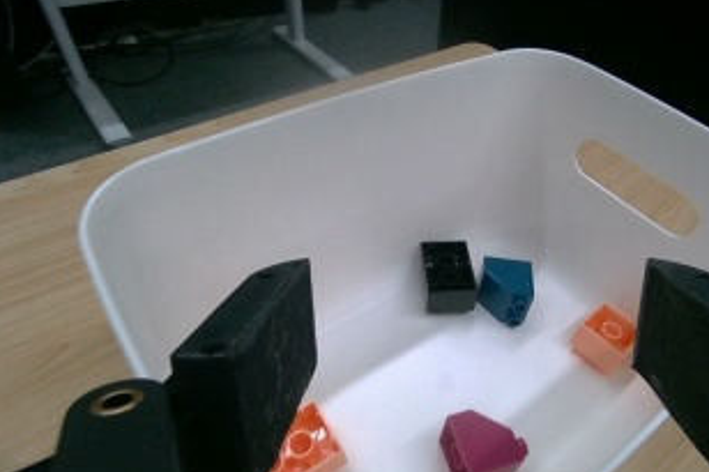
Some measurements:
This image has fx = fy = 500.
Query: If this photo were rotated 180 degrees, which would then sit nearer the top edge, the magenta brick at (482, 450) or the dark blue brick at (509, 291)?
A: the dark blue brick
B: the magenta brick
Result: B
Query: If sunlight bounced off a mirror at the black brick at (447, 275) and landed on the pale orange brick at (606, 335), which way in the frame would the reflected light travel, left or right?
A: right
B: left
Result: A
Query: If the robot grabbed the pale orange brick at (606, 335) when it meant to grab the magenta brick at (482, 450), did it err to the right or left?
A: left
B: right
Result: B
